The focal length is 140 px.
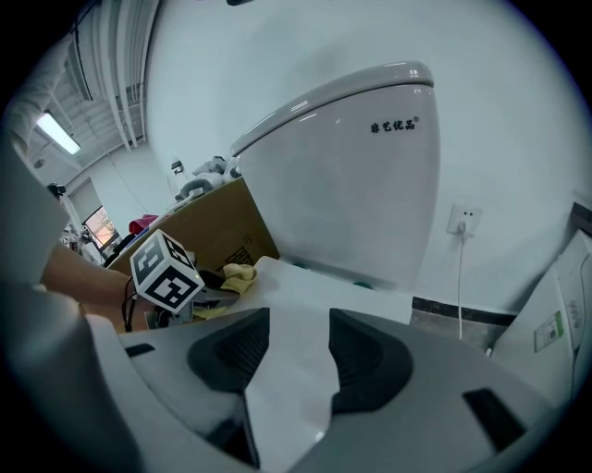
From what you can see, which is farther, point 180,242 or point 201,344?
point 180,242

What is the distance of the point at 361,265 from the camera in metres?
0.242

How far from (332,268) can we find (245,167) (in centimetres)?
29.2

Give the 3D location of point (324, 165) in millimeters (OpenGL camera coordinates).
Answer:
(36, 100, -175)

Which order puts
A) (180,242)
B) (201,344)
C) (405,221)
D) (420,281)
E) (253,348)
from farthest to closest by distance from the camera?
(420,281), (180,242), (405,221), (253,348), (201,344)

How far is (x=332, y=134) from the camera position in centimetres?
14.2

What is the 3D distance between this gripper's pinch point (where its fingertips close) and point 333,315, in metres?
0.036

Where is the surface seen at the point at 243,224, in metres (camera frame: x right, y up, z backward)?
(-0.179, 0.047, -0.443)

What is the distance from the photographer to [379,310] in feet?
0.585

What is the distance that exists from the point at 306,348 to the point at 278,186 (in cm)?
28.0

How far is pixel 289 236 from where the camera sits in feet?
1.085

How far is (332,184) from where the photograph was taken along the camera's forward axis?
18.5 cm

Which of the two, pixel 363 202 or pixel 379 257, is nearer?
pixel 363 202

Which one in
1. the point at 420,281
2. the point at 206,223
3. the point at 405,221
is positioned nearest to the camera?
the point at 405,221

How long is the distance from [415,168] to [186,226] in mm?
464

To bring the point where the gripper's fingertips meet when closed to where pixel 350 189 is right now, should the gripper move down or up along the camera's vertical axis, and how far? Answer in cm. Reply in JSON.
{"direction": "up", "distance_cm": 11.9}

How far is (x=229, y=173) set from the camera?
0.494m

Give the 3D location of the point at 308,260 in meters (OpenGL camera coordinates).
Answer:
(0.026, -0.054, -0.340)

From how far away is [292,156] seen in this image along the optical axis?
0.193 meters

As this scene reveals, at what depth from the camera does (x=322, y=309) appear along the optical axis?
0.217 metres

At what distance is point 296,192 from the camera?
235mm

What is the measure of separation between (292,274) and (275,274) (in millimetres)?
47

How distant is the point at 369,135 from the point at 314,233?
184 millimetres

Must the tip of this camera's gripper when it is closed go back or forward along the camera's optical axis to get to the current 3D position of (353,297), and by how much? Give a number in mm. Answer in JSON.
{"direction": "forward", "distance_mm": 104}

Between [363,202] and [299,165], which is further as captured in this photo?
[299,165]

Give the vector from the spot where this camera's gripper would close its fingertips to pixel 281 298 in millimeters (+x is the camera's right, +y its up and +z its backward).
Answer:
(-25, -66, -157)

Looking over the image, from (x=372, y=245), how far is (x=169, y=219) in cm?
44.4
